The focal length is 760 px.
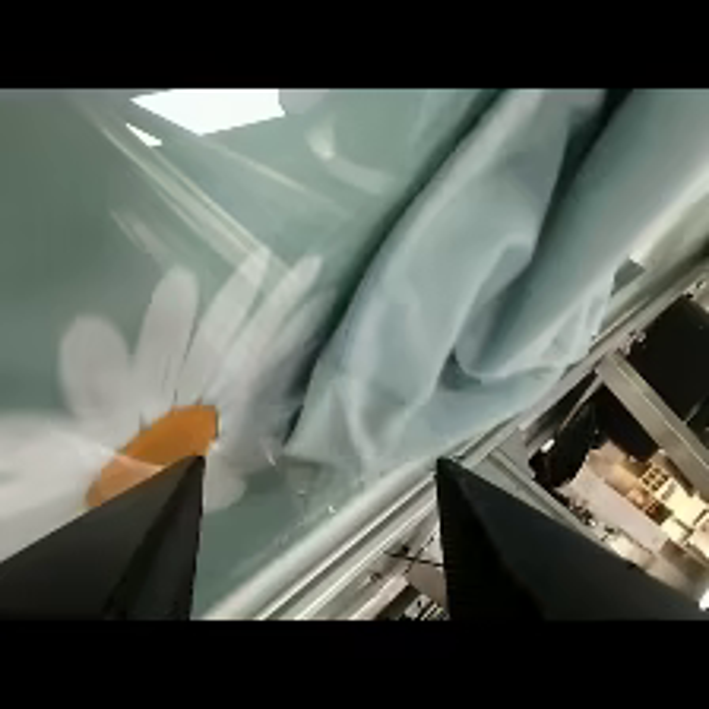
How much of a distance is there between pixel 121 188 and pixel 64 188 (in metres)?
0.010

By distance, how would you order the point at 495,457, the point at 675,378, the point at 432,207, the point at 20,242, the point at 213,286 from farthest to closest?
1. the point at 675,378
2. the point at 495,457
3. the point at 432,207
4. the point at 213,286
5. the point at 20,242

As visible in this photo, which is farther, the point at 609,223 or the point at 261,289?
the point at 609,223

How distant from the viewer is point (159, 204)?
0.127 meters

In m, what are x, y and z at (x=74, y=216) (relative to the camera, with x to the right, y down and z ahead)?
(-0.039, -0.023, 0.116)

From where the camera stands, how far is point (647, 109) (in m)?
0.209

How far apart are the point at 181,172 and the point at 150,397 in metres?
0.055

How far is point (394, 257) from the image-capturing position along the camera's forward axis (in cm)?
20.4

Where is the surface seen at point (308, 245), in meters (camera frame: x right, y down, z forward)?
(-0.005, -0.028, 0.173)

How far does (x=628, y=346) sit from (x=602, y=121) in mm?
422

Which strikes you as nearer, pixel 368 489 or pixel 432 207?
pixel 432 207

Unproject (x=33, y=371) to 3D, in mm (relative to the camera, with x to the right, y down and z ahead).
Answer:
(-51, 1, 130)

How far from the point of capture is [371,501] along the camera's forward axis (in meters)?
0.391

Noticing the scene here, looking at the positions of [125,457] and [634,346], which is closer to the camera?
[125,457]

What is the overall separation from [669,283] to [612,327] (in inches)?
3.86

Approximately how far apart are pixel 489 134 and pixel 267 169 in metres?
0.077

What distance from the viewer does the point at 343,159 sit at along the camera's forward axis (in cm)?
16.1

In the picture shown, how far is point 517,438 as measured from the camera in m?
0.498

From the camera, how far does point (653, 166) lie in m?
0.215

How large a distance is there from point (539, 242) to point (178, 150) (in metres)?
0.152

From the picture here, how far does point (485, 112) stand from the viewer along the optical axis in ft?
0.633

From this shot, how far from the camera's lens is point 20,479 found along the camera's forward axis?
14.7cm

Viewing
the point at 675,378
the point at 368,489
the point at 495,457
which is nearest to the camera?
the point at 368,489
